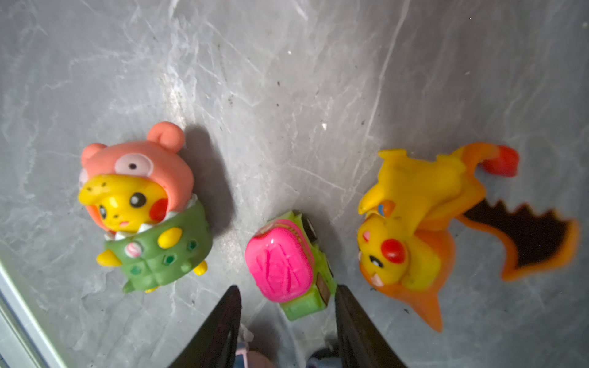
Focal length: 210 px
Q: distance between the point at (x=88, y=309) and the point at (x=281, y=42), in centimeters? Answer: Just about 18.8 cm.
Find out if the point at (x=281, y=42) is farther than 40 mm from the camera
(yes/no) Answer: Yes.
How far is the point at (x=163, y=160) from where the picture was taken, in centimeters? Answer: It's roughly 8.5 cm from the lens.
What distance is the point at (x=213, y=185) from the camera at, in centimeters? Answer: 11.2 cm from the camera.
